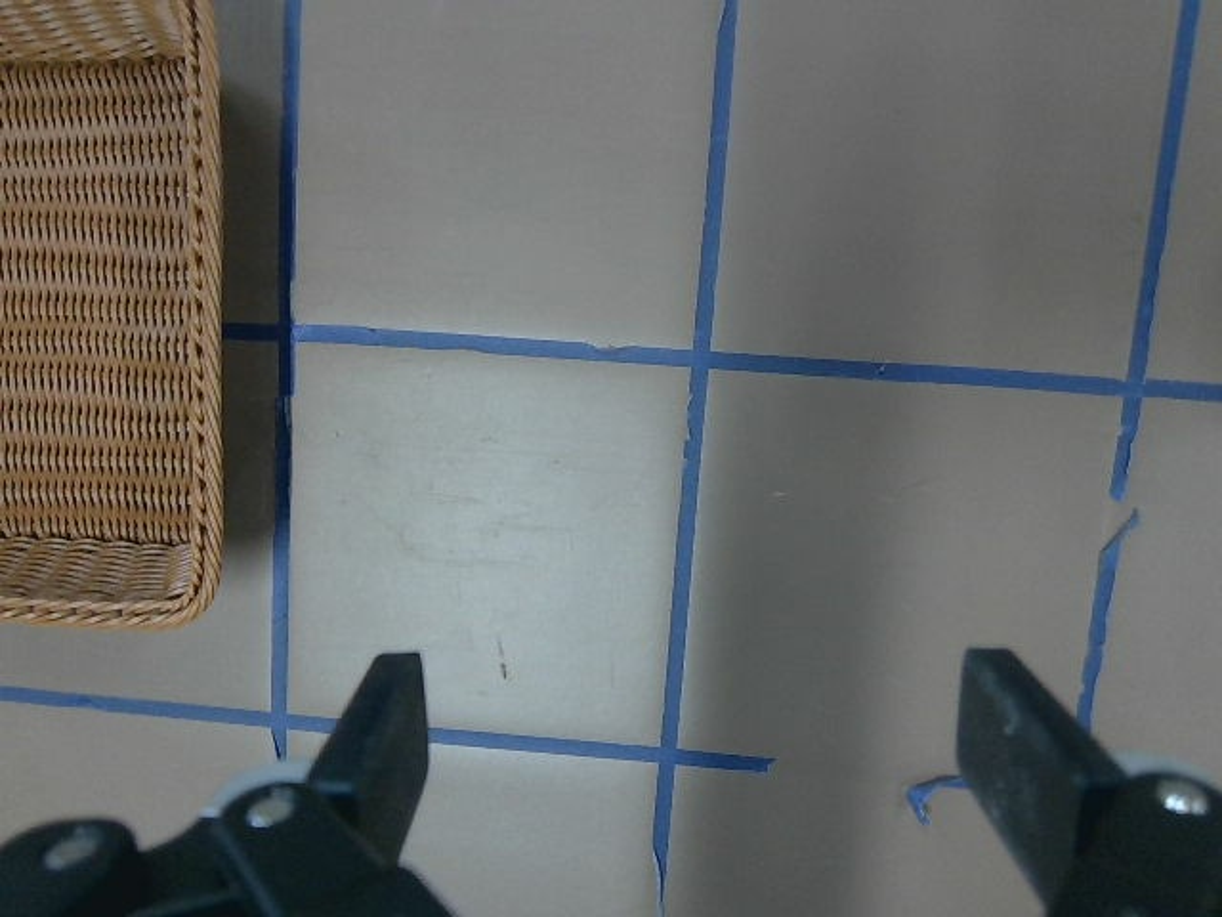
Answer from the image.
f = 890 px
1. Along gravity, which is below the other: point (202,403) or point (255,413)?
point (255,413)
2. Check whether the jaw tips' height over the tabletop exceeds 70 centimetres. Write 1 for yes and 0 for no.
0
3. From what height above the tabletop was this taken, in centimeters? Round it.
50 centimetres
